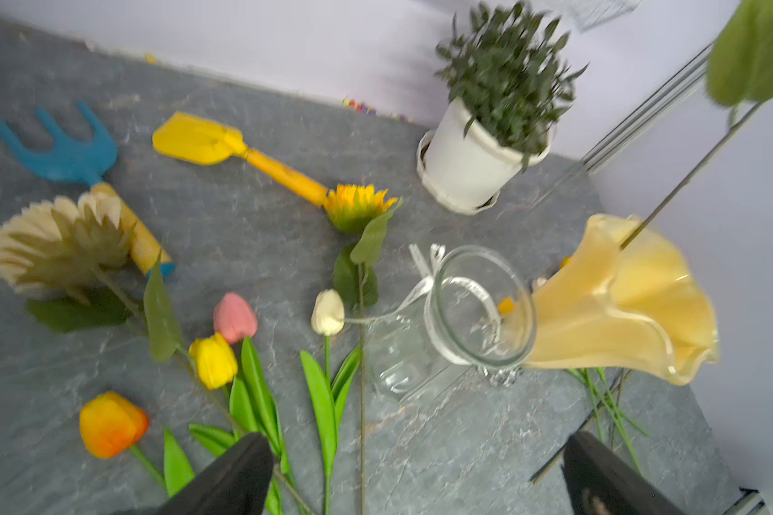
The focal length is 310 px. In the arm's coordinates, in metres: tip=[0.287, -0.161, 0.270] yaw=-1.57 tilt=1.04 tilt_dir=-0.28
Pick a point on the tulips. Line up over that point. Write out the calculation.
Tulips: pixel (234, 316)
Where the gripper would land: (297, 456)
Gap right in the picture ≈ -0.081 m
Gap up in the picture ≈ 0.109 m
Picture right, in the arm's axes = (cos(yaw), sin(yaw)) = (cos(-1.57), sin(-1.57)) = (0.001, -1.000)
Picture up, in the arm's axes = (-sin(yaw), cos(yaw)) = (1.000, 0.001)
Move = gap right × picture right + gap up × picture up = -0.081 × (0.001, -1.000) + 0.109 × (1.000, 0.001) = (0.109, 0.081) m
Target = tip + move = (0.287, -0.161) + (0.109, 0.081) = (0.396, -0.080) m
Length of the move = √(0.109² + 0.081²) = 0.136 m
Already lined up (within 0.02 m)? 0.136 ≥ 0.02, so no
